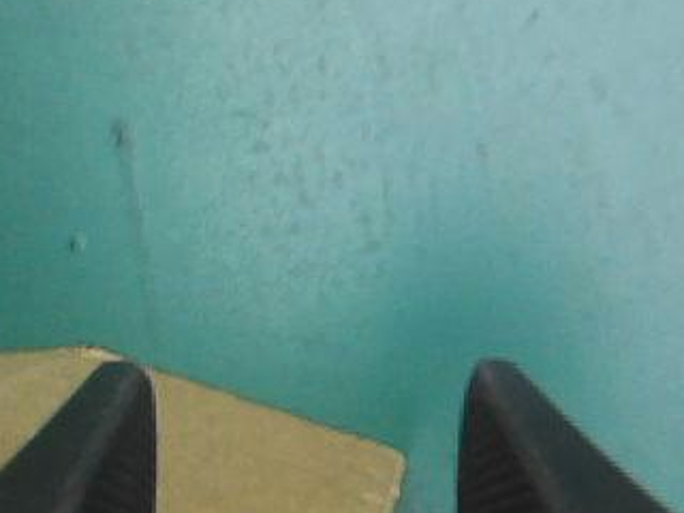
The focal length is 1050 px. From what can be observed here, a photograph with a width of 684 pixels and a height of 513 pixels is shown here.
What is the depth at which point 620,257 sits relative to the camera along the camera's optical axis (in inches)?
11.88

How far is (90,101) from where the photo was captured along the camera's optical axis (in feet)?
1.060

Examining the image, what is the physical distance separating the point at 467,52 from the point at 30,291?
0.152 m

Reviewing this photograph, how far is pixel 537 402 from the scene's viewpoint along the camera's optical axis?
0.109m

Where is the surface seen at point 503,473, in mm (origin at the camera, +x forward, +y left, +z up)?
(102, -15, -20)

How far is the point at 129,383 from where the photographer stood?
11.1 cm

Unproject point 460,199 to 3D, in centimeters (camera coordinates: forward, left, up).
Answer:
(30.8, -3.4, 1.7)

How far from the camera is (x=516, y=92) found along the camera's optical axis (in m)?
0.306

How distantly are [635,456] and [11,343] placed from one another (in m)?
0.185

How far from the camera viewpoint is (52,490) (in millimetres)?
90

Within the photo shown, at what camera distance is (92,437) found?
3.89 inches

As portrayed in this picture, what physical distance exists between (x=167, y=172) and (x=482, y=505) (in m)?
0.225

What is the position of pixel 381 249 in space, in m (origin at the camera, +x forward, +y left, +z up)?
(0.311, -0.012, 0.002)

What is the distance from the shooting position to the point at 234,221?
317 millimetres

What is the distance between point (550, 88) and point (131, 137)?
127 mm

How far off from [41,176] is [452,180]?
0.127m

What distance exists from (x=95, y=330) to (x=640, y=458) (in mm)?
161

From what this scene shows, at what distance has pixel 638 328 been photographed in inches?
11.86
